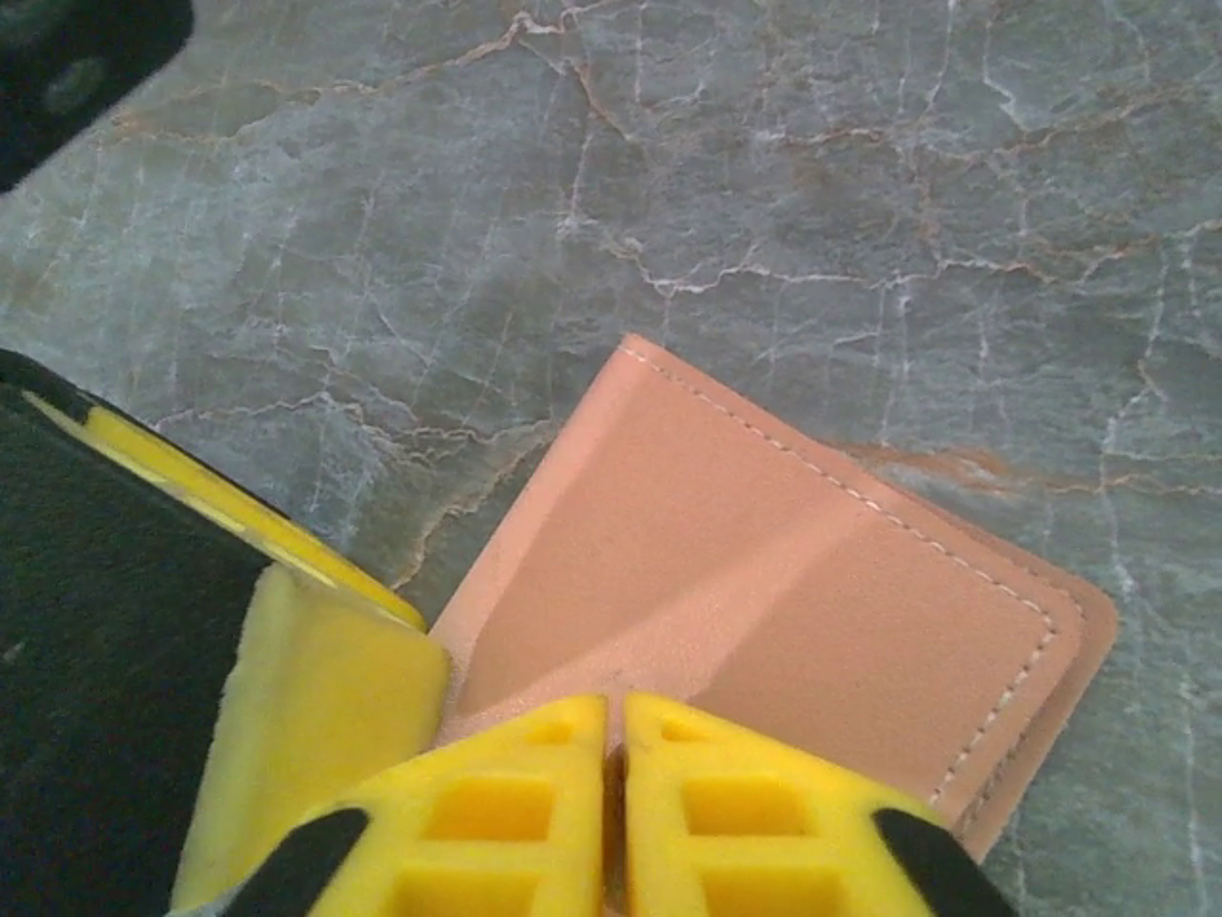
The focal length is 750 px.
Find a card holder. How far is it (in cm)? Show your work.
Pixel: (697, 554)
Edge pixels: (506, 519), (1016, 801)
Apparent span = √((1016 − 506)² + (801 − 519)²) = 583 px
Real span ≈ 7.9 cm
Distance = focal length × real span / apparent span = 750 × 7.9 / 583 = 10.2 cm
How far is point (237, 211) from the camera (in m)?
0.180
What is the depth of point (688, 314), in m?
0.129
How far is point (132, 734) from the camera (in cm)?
7.2
